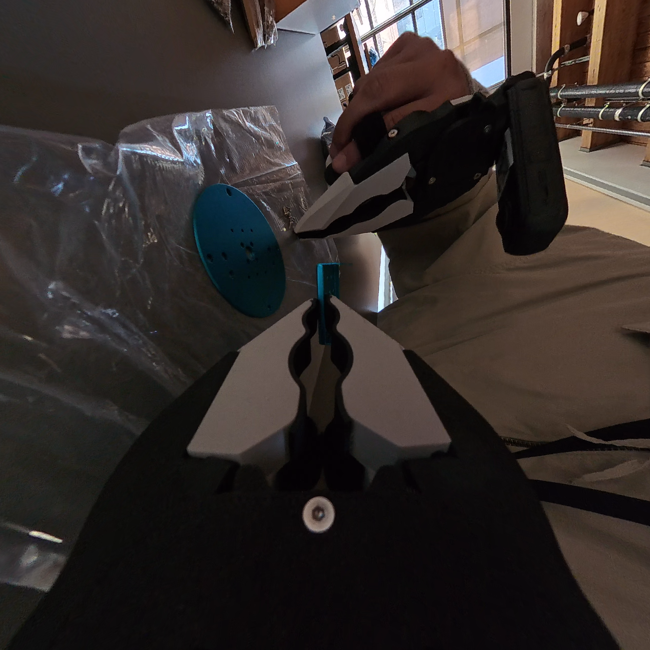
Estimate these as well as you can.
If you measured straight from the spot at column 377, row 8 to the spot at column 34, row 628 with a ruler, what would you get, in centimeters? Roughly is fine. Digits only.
694
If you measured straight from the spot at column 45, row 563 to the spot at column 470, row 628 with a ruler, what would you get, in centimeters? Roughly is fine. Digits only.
9
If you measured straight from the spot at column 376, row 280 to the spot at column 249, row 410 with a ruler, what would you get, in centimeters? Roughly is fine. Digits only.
50
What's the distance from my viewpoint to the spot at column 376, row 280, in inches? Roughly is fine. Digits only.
21
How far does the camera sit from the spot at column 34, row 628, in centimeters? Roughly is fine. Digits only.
4
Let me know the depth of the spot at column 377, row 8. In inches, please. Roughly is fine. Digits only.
177
